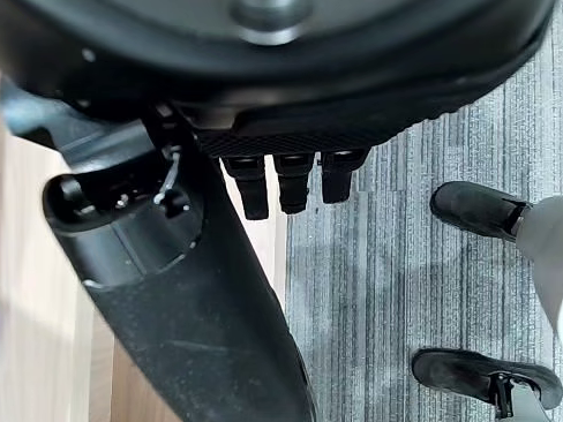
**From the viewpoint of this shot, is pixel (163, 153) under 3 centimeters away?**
No.

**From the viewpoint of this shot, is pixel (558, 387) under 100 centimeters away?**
Yes.

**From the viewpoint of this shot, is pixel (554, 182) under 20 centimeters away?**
No.

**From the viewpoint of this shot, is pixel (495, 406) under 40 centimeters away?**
No.

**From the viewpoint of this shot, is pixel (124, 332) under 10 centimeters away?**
Yes.

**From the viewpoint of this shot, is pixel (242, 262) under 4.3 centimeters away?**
No.

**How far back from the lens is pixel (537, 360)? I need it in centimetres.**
54.8 centimeters.

